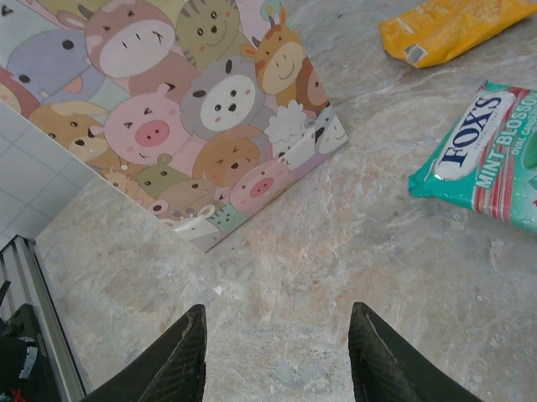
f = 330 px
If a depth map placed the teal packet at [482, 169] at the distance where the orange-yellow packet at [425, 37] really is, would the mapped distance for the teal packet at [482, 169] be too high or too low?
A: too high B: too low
A
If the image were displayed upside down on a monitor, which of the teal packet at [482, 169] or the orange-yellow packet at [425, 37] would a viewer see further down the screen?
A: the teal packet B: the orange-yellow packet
B
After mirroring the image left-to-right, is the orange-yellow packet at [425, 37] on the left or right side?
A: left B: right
A
